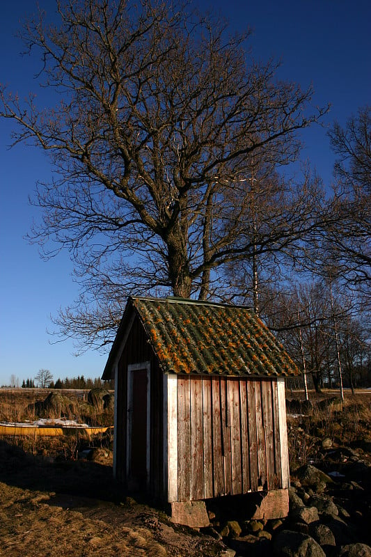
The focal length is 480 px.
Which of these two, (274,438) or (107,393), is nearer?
(274,438)

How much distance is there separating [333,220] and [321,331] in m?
3.41

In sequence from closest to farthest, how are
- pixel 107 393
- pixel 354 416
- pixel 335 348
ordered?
pixel 354 416 → pixel 107 393 → pixel 335 348

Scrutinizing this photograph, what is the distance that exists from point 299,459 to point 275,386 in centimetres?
544

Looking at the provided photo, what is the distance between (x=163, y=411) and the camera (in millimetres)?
8398

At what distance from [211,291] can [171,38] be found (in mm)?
7767

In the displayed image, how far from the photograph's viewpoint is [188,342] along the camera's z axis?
9039mm

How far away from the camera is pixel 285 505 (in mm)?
9391

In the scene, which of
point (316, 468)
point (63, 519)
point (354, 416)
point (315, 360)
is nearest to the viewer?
point (63, 519)

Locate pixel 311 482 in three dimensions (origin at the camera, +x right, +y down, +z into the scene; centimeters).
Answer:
(315, 511, 1191)

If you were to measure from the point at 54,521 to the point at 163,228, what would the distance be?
929 cm

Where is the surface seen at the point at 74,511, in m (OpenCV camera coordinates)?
(-1.77, 3.72, 7.61)

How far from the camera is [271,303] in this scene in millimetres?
18234

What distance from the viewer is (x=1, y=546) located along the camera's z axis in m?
6.07

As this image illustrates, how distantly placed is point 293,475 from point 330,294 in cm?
2063

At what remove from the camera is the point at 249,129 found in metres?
14.2

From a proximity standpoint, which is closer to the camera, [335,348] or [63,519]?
[63,519]

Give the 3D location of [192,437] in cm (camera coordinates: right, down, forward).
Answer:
(12, 280, 838)

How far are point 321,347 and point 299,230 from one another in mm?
27256

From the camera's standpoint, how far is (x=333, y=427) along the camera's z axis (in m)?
17.6

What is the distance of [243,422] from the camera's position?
30.0 ft

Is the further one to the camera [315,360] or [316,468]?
[315,360]

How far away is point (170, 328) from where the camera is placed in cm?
924
